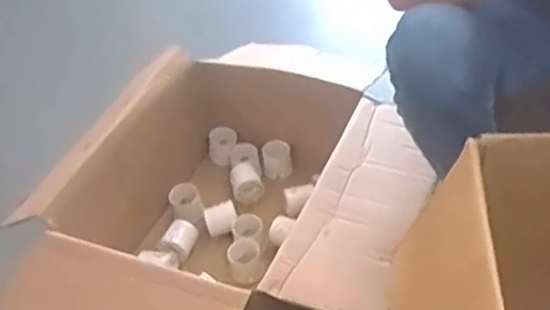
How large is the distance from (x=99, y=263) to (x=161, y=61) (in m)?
0.406

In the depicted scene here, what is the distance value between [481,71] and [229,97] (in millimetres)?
586

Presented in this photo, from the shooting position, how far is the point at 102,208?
42.22 inches

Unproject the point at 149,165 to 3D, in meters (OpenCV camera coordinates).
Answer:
(-0.218, 0.019, 1.184)

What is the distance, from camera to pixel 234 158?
4.054ft

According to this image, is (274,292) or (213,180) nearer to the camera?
(274,292)

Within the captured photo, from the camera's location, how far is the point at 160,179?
1.221m

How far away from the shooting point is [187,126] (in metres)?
1.245

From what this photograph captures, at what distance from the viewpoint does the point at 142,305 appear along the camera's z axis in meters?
0.884

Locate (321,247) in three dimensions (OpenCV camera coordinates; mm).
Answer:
(62, 124, 882)

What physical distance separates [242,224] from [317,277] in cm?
28.6

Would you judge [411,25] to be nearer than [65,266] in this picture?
Yes

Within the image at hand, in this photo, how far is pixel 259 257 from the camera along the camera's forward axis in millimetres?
1088

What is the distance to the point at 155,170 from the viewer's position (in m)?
1.202

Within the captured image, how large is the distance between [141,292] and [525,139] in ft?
1.735

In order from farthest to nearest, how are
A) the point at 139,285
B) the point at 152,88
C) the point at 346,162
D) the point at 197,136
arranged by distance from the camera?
the point at 197,136
the point at 152,88
the point at 346,162
the point at 139,285

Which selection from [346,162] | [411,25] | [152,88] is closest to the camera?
[411,25]

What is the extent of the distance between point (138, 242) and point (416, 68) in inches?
24.51

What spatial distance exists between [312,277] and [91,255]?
0.299m

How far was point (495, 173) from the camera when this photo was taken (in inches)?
26.41

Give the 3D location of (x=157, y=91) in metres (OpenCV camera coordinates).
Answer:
(-0.197, -0.106, 1.152)

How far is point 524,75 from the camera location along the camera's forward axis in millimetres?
829

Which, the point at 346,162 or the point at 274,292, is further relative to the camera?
the point at 346,162
